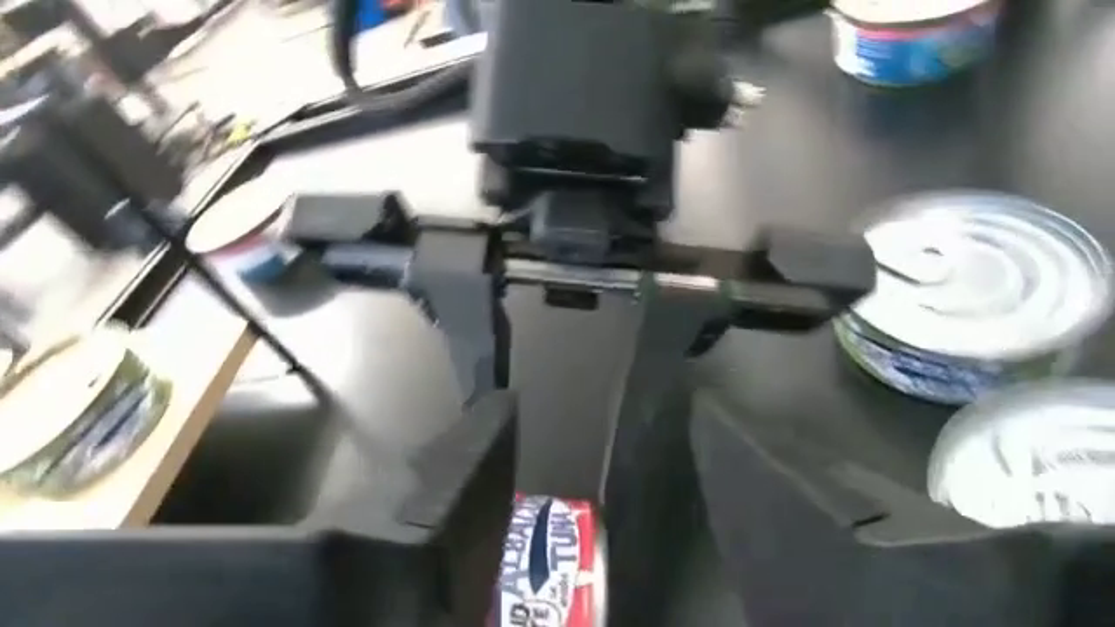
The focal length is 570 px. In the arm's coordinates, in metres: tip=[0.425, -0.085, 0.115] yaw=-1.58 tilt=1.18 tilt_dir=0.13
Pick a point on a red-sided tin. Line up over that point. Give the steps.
Red-sided tin: at (551, 584)
Going straight down, the gripper lands at: (704, 620)
Offset right in the image ≈ -0.026 m
Offset up in the image ≈ -0.015 m, after correcting for the viewing angle (in raw pixels, the point is above the landing spot)
Image right, in the arm's axes = (cos(yaw), sin(yaw)) = (cos(-1.58), sin(-1.58)) = (-0.009, -1.000)
Image up, in the arm's axes = (-sin(yaw), cos(yaw)) = (1.000, -0.009)
Move = offset right × image right + offset up × image up = -0.026 × (-0.009, -1.000) + (-0.015) × (1.000, -0.009) = (-0.015, 0.026) m
Target = tip + move = (0.425, -0.085) + (-0.015, 0.026) = (0.410, -0.059) m
Length of the move = √((-0.015)² + 0.026²) = 0.030 m
Lined up to begin with (within 0.02 m)? 0.030 ≥ 0.02, so no
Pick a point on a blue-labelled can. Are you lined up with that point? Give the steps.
Blue-labelled can: at (908, 42)
Going straight down, the gripper lands at: (704, 620)
Offset right in the image ≈ 0.172 m
Offset up in the image ≈ 0.278 m
Image right, in the arm's axes = (cos(yaw), sin(yaw)) = (cos(-1.58), sin(-1.58)) = (-0.009, -1.000)
Image up, in the arm's axes = (-sin(yaw), cos(yaw)) = (1.000, -0.009)
Move = offset right × image right + offset up × image up = 0.172 × (-0.009, -1.000) + 0.278 × (1.000, -0.009) = (0.276, -0.175) m
Target = tip + move = (0.425, -0.085) + (0.276, -0.175) = (0.701, -0.260) m
Length of the move = √(0.276² + (-0.175)²) = 0.327 m
Lined up (within 0.02 m)? 0.327 ≥ 0.02, so no
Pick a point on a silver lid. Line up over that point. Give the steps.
Silver lid: at (993, 279)
Going straight down, the gripper lands at: (704, 620)
Offset right in the image ≈ 0.124 m
Offset up in the image ≈ 0.089 m
Image right, in the arm's axes = (cos(yaw), sin(yaw)) = (cos(-1.58), sin(-1.58)) = (-0.009, -1.000)
Image up, in the arm's axes = (-sin(yaw), cos(yaw)) = (1.000, -0.009)
Move = offset right × image right + offset up × image up = 0.124 × (-0.009, -1.000) + 0.089 × (1.000, -0.009) = (0.088, -0.125) m
Target = tip + move = (0.425, -0.085) + (0.088, -0.125) = (0.513, -0.210) m
Length of the move = √(0.088² + (-0.125)²) = 0.153 m
Lined up to begin with (within 0.02 m)? 0.153 ≥ 0.02, so no
